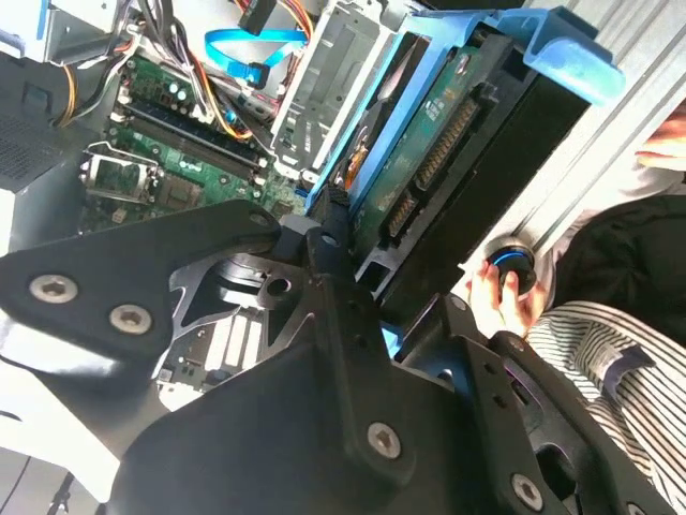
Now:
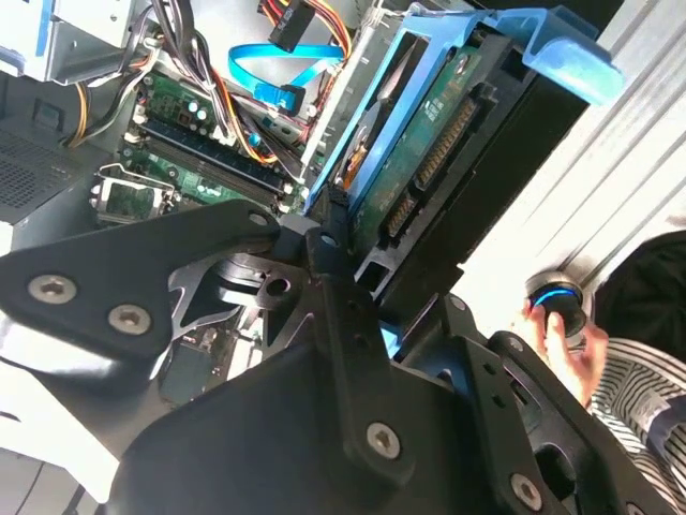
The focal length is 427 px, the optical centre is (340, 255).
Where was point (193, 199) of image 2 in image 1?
[176, 174]
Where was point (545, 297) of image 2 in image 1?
[500, 259]
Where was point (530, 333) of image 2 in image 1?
[486, 292]
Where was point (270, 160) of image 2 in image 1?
[246, 136]
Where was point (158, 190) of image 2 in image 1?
[142, 166]
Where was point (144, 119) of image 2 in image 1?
[128, 100]
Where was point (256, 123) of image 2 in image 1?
[232, 102]
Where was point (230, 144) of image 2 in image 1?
[209, 122]
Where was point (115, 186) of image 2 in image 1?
[102, 162]
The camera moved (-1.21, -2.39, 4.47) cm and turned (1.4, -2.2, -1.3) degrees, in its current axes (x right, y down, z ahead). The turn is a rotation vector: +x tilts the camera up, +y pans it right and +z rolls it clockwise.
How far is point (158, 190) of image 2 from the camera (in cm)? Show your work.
Same point in image 1: (142, 166)
Lens distortion: small
Without the rotation = (142, 166) rotated by (-1.4, 2.2, 1.3) degrees = (164, 174)
Disparity in y = 174 − 190 = -16 px
Pixels from centre = 174 − 255 = -81 px
Depth = (focal length × move down − pixels from centre × move ahead) ÷ disparity = (427 × (-2.39) − (-81) × 4.47) ÷ (-16) = (-1020.53 − (-362.07)) ÷ (-16) = -658.46 ÷ (-16) = 41.2 cm
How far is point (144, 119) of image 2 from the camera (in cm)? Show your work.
Same point in image 1: (128, 100)
Lens distortion: small
Without the rotation = (128, 100) rotated by (-1.4, 2.2, 1.3) degrees = (153, 110)
Disparity in x = 153 − 144 = 9 px, too small to triangulate
Depth by eye ≈ 36.4 cm
